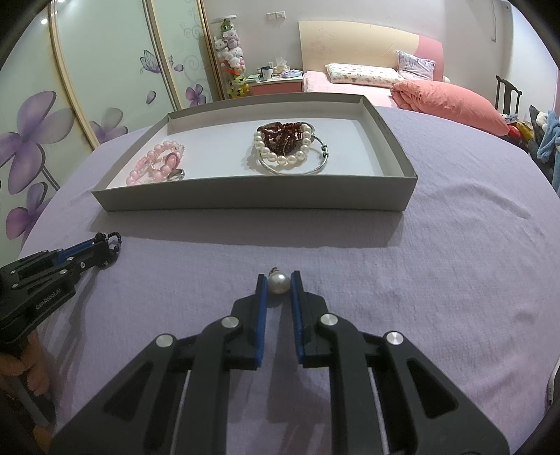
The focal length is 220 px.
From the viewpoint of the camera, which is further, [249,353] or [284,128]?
[284,128]

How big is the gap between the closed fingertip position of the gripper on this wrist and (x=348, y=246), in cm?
5.3

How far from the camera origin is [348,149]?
0.213 m

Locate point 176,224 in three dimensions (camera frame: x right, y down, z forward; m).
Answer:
(-0.089, -0.004, 0.173)

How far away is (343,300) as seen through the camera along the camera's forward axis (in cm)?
11.8

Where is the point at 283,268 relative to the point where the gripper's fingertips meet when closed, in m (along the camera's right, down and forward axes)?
(0.002, -0.011, 0.007)

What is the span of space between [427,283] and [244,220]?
14.1 cm

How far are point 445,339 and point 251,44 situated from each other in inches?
91.58

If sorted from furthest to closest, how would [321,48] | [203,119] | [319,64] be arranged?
1. [319,64]
2. [321,48]
3. [203,119]

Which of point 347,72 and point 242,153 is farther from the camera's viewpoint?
point 347,72

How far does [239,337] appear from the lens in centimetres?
7.4

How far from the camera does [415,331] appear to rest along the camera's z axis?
97 mm

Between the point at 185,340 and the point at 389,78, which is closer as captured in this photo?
the point at 185,340

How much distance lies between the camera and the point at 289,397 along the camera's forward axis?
86 mm

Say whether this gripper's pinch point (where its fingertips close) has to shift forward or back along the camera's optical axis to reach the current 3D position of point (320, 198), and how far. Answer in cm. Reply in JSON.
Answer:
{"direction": "forward", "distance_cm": 2.3}

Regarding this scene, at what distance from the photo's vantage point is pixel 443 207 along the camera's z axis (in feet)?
0.493

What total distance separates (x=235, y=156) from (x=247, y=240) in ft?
0.389

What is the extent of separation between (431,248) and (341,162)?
0.118 meters

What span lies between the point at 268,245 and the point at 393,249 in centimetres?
8.8

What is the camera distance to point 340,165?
19.7 centimetres

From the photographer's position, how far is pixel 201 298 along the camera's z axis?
12.8 centimetres

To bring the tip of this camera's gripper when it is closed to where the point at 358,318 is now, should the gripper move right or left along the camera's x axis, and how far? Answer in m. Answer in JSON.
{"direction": "right", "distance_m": 0.044}

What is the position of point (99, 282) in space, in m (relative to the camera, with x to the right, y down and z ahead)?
(-0.165, 0.050, 0.141)

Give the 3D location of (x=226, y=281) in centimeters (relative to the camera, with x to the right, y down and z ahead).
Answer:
(-3.4, 3.5, 13.5)

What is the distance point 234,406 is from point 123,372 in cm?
6.8

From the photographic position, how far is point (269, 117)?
285mm

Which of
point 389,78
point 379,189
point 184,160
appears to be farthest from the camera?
point 389,78
